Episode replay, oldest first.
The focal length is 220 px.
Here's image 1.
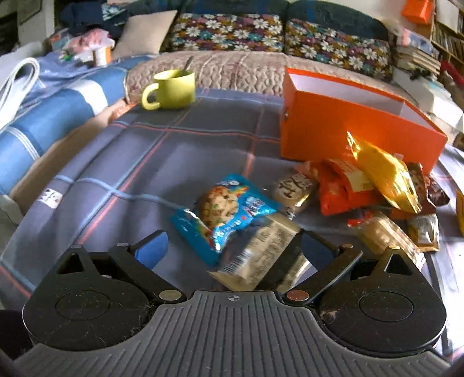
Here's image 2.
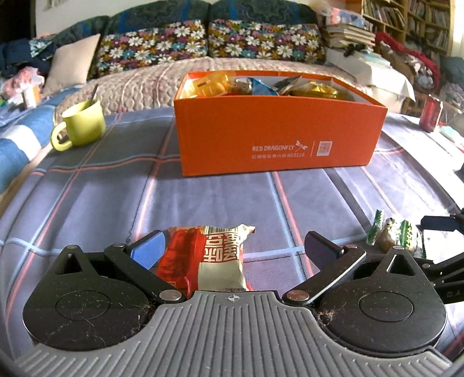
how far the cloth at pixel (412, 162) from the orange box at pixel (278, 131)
29.0 cm or so.
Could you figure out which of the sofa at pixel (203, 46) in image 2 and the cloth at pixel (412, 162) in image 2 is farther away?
The sofa.
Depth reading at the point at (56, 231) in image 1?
17.4 cm, roughly.
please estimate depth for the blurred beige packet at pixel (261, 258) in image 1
Depth: 16.6 cm.
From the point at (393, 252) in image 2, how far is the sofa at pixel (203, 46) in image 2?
About 132.8 cm.
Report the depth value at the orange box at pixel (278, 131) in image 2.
About 23.9 cm.
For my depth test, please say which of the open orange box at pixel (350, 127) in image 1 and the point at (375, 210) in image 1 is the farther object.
The open orange box at pixel (350, 127) in image 1, by depth.
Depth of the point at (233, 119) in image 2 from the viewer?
It's 22.3 cm away.
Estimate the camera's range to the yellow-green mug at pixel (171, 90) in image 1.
38.6 cm or so.
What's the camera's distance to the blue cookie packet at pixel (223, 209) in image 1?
Somewhere near 19.5 cm.
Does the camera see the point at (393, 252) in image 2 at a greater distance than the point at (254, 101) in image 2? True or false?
False.
